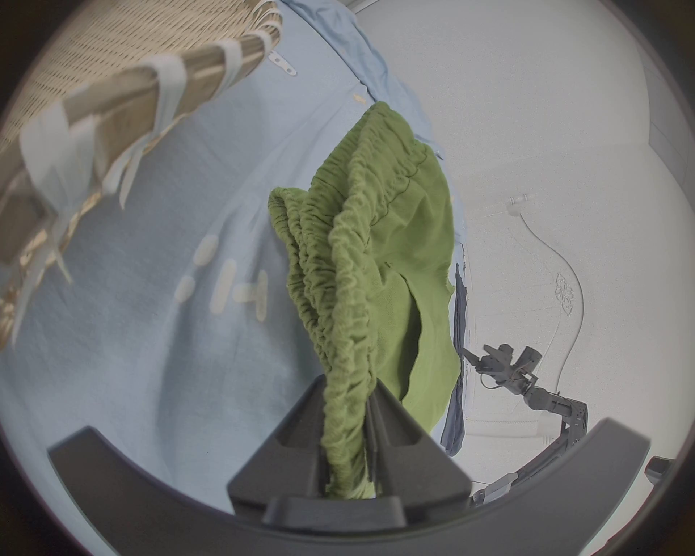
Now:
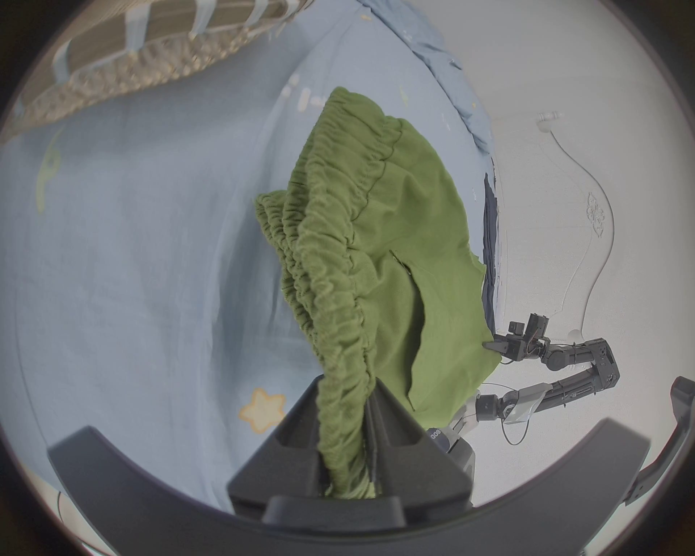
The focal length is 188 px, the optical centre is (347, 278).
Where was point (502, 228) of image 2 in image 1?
[470, 314]
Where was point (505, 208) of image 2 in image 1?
[474, 295]
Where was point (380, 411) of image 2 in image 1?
on the gripper
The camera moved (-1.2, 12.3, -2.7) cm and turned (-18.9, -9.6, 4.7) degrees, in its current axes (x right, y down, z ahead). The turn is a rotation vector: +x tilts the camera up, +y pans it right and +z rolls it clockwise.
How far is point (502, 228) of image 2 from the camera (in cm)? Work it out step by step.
In image 1: (470, 314)
Lens distortion: too large to triangulate
Depth by eye ≈ 82.4 cm
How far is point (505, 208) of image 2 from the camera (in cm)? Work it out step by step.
In image 1: (474, 295)
Lens distortion: too large to triangulate
Depth by eye ≈ 81.4 cm
